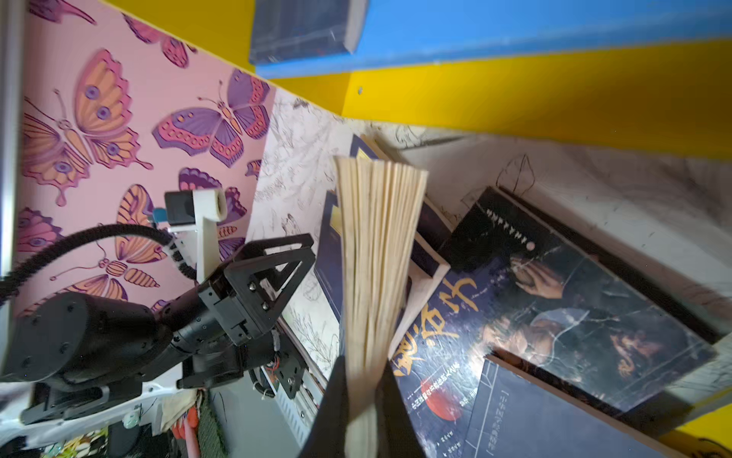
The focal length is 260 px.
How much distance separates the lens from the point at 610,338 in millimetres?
160

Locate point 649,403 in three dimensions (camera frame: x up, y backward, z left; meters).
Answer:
(-0.101, -0.153, -0.172)

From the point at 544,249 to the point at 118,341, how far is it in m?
0.335

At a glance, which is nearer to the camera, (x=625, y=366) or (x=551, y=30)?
(x=551, y=30)

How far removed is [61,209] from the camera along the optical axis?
480 mm

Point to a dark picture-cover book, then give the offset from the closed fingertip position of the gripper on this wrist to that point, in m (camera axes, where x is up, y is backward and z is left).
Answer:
(555, 302), offset (-0.001, -0.084, -0.137)

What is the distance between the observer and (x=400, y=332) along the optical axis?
261mm

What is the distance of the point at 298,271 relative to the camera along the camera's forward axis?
0.255m

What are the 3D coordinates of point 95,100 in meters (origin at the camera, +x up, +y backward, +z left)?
(0.206, -0.466, 0.477)

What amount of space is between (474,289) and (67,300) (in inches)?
12.63

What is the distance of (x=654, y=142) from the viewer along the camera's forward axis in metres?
0.167

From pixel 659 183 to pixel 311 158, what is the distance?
42.0cm

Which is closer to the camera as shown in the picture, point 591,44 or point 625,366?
point 591,44

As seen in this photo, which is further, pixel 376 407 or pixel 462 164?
pixel 462 164

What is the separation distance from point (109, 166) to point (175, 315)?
0.440 m

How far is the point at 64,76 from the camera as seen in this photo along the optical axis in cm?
43.5

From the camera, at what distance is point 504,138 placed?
0.238 metres

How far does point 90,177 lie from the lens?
492 mm
